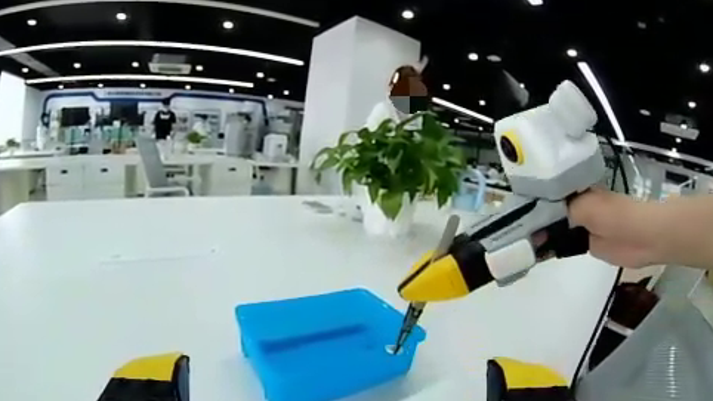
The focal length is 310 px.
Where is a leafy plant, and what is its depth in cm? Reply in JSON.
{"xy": [407, 157], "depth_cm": 72.3}
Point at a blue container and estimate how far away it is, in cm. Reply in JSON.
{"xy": [315, 349], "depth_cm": 32.9}
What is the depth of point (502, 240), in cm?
18.8
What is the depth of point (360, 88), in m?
3.12
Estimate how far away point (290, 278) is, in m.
0.52
